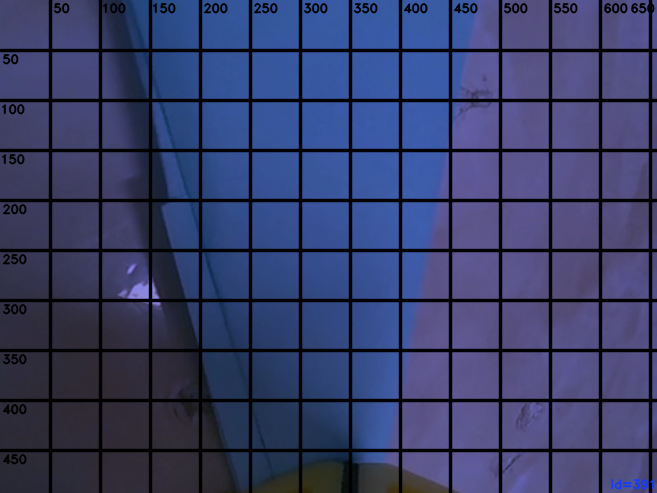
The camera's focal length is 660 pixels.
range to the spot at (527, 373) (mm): 128
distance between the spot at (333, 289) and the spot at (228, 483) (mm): 27
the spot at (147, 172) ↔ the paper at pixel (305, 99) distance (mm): 18
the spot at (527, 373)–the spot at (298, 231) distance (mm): 75
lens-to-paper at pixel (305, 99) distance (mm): 69
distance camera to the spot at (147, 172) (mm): 64
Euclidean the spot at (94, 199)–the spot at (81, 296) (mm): 9
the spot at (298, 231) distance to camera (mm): 73
